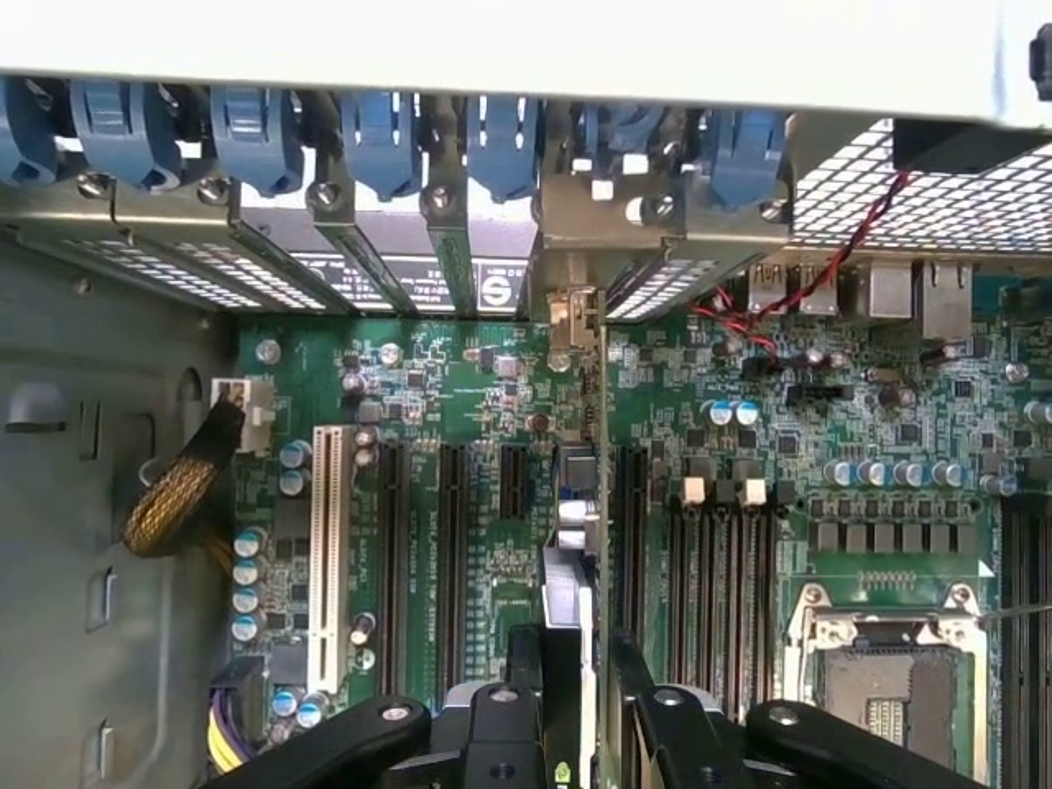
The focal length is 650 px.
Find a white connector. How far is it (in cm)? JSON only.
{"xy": [329, 559], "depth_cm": 21.0}
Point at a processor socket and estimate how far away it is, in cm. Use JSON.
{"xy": [890, 684], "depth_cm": 22.9}
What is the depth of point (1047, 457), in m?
0.23
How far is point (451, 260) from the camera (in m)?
0.15
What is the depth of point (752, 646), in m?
0.23
